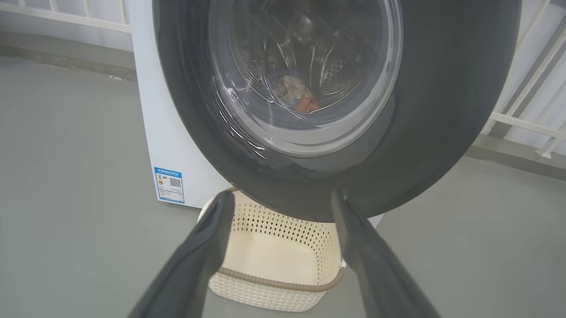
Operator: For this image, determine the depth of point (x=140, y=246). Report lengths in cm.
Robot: Looks like 54.2 centimeters.
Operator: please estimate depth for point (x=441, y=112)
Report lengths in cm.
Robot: Maybe 22.7 centimeters.
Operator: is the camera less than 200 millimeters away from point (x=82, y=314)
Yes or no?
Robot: No.
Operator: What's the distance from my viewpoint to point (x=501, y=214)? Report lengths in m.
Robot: Estimated at 0.867 meters.
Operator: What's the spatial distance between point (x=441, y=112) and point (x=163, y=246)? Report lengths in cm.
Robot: approx 58.3 centimeters
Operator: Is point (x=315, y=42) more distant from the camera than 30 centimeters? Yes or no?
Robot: Yes.
